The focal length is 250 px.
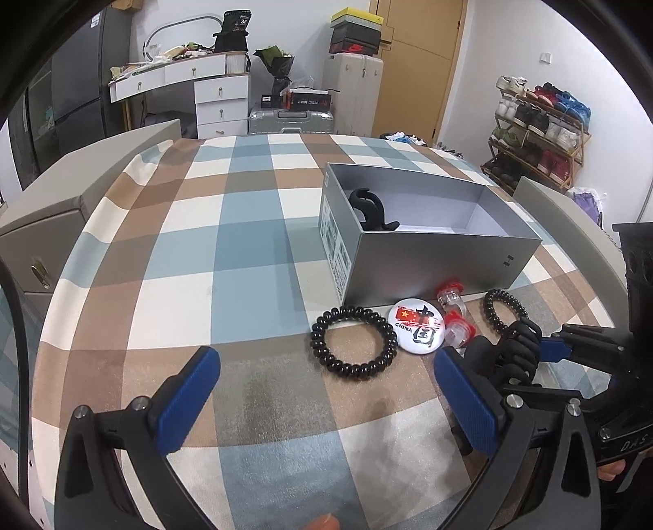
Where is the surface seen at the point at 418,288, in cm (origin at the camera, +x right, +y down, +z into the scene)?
(6.4, 0.7, 16.8)

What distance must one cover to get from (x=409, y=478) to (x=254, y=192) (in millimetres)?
295

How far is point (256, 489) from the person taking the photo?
0.086 m

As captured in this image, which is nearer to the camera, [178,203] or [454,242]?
[454,242]

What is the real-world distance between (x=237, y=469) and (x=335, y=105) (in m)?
1.671

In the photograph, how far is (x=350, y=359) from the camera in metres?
0.144

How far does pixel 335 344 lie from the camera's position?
15.0cm

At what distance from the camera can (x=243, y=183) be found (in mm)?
279

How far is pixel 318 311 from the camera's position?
0.544 feet

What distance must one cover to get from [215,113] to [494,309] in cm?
167.9

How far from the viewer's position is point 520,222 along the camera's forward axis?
0.602ft

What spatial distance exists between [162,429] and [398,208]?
237mm

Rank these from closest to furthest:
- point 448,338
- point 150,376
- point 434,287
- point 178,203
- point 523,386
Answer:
point 523,386 < point 150,376 < point 448,338 < point 434,287 < point 178,203

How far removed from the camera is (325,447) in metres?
0.107

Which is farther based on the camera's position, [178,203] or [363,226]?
[178,203]

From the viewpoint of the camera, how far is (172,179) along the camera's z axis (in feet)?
0.916

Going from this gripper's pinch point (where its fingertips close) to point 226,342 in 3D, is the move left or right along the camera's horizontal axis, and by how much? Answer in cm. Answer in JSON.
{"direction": "left", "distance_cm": 6.1}

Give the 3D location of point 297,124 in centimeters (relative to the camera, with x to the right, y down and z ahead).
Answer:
(-15.9, -84.0, 117.8)

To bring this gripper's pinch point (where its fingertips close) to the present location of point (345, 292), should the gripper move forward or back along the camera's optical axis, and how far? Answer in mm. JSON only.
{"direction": "forward", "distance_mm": 26}

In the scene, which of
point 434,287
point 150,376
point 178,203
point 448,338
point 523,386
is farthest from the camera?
point 178,203

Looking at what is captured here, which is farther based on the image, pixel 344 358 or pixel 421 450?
pixel 344 358

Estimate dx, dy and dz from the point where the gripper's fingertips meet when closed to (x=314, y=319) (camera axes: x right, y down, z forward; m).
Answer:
(-0.008, -0.008, 0.030)

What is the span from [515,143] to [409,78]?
1.103 meters

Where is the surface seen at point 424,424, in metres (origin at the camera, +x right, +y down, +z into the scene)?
(0.055, 0.083, 0.118)

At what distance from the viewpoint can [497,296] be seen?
18.9 cm

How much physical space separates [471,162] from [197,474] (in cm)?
238.2

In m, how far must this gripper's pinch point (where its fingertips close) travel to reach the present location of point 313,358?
0.018
